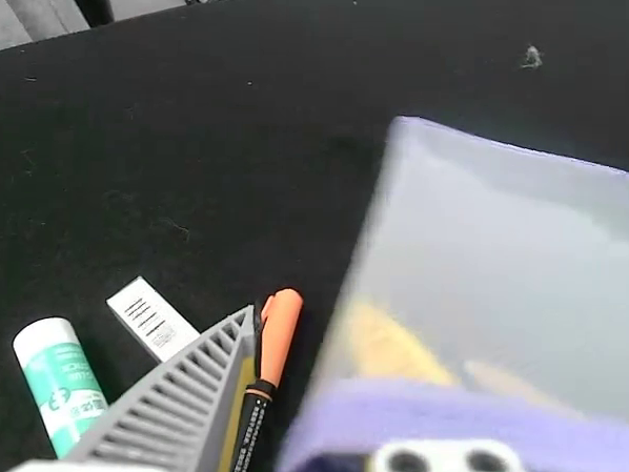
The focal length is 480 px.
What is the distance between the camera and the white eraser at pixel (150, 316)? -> Around 18.4 centimeters
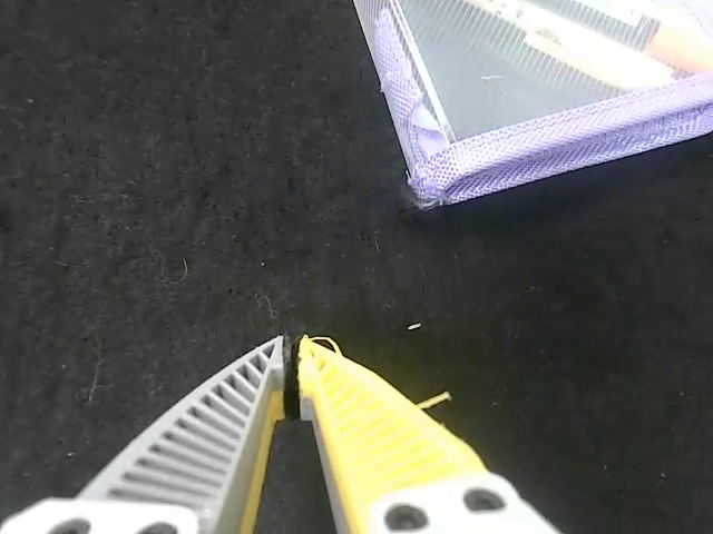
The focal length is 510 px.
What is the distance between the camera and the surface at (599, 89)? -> Around 19.0 centimeters
